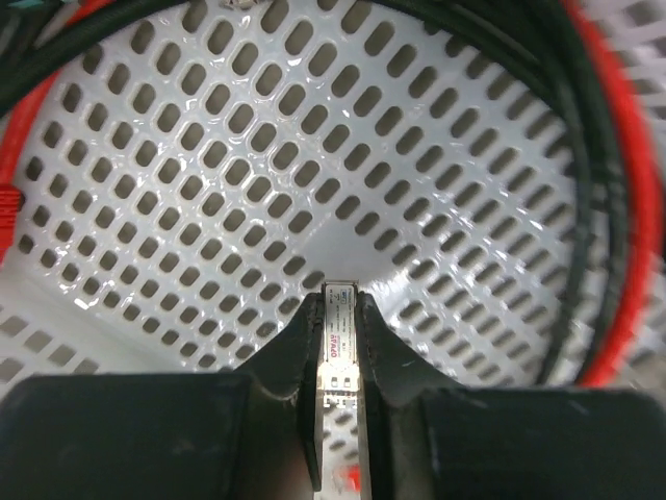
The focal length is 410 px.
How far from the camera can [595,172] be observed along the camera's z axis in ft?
0.395

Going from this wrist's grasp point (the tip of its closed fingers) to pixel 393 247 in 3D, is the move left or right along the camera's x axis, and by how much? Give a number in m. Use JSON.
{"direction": "right", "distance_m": 0.020}

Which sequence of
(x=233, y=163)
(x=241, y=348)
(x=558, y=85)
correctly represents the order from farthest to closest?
1. (x=241, y=348)
2. (x=233, y=163)
3. (x=558, y=85)

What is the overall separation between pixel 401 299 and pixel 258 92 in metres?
0.093

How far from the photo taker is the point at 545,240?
0.149m

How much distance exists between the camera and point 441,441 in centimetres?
3.3

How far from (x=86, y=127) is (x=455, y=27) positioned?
0.125 m

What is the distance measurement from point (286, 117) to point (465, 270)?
87mm

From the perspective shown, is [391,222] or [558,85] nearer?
[558,85]

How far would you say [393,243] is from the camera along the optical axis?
0.502ft

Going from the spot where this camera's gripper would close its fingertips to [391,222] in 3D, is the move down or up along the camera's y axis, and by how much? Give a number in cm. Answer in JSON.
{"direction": "up", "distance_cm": 3.0}

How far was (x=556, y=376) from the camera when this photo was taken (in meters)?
0.169

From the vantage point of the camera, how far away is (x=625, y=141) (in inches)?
4.22

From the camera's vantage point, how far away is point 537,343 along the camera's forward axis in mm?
167

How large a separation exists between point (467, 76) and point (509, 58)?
0.042 ft

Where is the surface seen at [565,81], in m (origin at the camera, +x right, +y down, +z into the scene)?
(0.065, -0.048, 0.115)

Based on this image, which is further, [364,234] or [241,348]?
[241,348]

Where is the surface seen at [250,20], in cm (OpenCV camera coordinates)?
(-2.7, -7.1, 12.4)

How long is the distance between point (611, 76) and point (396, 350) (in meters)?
0.089

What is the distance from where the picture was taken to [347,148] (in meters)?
0.139

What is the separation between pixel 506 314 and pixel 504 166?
60 mm

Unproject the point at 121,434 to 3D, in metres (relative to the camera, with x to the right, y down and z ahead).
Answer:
(-0.017, 0.014, 0.031)

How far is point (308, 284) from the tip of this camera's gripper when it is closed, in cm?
1.9

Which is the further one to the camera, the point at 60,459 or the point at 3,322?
the point at 3,322

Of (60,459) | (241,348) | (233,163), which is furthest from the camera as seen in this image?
(241,348)

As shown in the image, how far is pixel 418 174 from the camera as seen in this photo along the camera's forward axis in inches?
5.59

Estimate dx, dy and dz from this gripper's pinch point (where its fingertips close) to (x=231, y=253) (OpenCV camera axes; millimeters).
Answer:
(-42, -18, 8)
